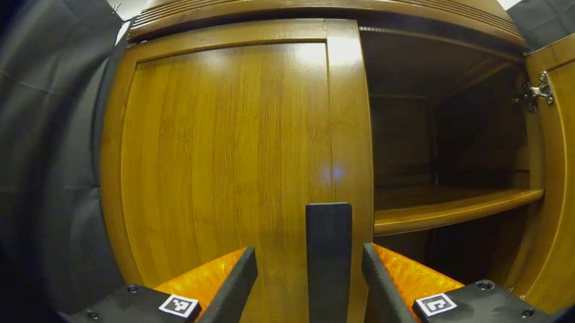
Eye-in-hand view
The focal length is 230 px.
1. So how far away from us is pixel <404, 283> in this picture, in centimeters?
8.7 centimeters
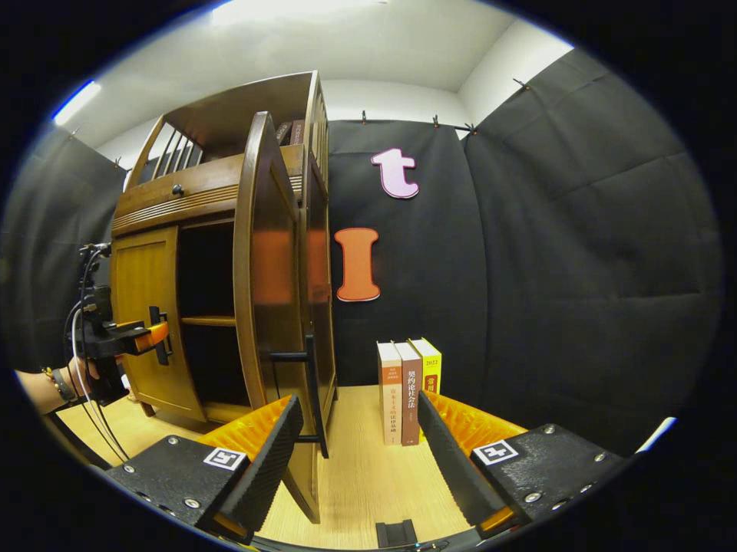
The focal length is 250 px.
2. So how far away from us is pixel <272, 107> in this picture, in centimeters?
47.1 centimeters
